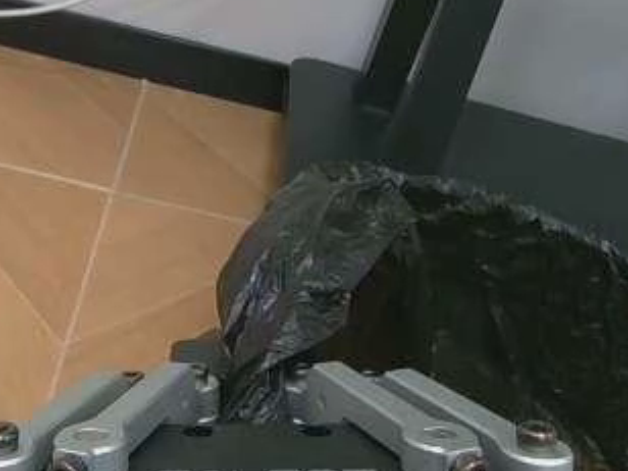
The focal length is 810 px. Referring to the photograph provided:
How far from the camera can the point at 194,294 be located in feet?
2.18

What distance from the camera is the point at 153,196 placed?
0.75 meters

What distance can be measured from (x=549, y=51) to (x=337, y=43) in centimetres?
23.6

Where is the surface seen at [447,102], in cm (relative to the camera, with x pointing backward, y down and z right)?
(-61.2, -10.0, 9.8)

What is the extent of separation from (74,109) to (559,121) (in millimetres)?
562

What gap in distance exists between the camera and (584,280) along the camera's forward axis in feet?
0.92

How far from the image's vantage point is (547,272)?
28.6cm

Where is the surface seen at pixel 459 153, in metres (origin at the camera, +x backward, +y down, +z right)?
(-0.809, -0.081, 0.140)

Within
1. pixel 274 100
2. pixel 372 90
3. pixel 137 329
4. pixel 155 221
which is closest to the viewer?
pixel 137 329

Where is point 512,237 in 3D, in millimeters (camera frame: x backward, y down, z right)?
(-285, 0, 66)

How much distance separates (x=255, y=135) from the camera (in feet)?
2.95

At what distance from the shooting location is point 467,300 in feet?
0.97

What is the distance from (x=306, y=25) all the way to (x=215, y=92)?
0.436 ft

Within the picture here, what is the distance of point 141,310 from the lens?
2.066 feet

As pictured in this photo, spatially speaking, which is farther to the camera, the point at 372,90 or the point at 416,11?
the point at 372,90

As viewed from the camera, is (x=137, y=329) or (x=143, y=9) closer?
(x=137, y=329)

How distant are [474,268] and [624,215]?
0.57 metres

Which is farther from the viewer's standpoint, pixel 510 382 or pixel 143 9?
pixel 143 9

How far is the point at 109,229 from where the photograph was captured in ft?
2.28

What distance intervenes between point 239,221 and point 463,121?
275 mm

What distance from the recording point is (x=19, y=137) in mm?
755

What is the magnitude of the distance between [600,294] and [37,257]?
1.565ft

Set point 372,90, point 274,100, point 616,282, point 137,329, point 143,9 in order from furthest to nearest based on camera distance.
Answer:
point 274,100 → point 143,9 → point 372,90 → point 137,329 → point 616,282
